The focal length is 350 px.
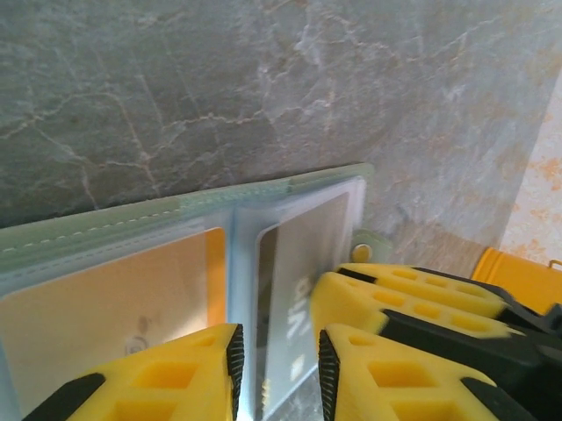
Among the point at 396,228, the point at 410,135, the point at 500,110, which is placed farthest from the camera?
the point at 500,110

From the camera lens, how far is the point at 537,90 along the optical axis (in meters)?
0.379

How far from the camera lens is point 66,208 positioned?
7.5cm

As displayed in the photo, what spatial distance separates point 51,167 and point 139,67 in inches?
1.13

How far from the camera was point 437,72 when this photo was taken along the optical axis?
0.607 ft

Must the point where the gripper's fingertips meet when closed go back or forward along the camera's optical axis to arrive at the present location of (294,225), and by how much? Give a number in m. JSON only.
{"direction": "forward", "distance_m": 0.025}

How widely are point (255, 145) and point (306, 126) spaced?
0.079 feet

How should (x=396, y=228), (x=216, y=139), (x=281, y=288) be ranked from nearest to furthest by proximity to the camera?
(x=216, y=139) < (x=281, y=288) < (x=396, y=228)

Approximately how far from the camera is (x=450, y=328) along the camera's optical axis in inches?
3.85

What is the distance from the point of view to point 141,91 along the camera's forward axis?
79 millimetres

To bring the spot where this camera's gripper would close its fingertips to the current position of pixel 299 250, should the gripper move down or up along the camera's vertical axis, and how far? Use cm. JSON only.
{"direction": "up", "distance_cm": 2.1}

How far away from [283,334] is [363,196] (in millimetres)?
74

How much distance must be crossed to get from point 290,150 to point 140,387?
0.278 ft

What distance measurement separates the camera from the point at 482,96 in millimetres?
252

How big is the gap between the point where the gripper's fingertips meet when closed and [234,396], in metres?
0.018

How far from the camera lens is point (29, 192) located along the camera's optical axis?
6.9cm

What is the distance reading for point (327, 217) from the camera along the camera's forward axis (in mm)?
135

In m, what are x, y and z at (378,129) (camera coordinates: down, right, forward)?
(-0.038, 0.047, 0.159)

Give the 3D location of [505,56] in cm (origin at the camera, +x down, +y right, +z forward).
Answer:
(-11.8, 17.4, 26.0)

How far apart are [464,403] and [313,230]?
0.261ft

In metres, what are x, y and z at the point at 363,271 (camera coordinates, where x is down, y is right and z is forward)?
(0.025, 0.036, 0.141)

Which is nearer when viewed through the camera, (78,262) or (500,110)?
(78,262)

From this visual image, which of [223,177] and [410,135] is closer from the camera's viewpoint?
[223,177]

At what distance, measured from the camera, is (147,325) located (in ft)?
0.294

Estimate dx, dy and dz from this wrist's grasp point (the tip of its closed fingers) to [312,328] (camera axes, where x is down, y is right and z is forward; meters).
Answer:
(0.016, 0.014, 0.055)

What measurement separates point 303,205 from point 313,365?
0.084m

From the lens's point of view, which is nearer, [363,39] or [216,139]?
[216,139]
